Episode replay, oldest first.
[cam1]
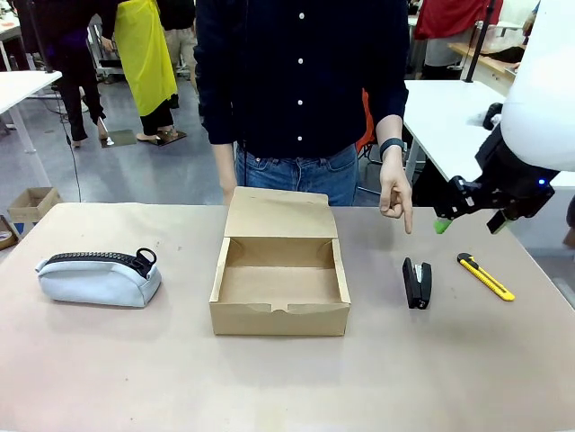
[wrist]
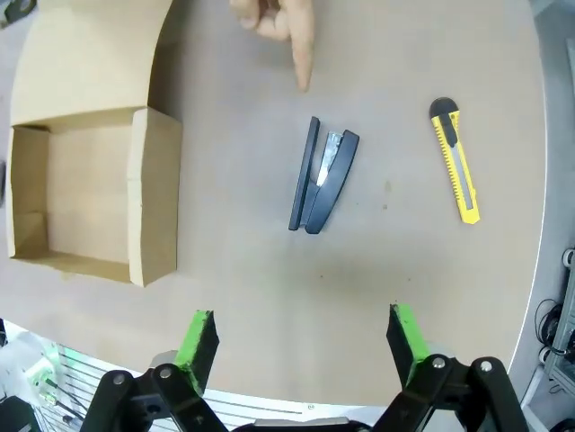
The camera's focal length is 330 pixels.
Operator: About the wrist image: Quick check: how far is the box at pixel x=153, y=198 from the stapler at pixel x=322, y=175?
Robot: Around 7.0 inches, point to point.
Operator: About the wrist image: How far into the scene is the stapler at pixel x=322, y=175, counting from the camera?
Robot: Close to 13.1 inches.
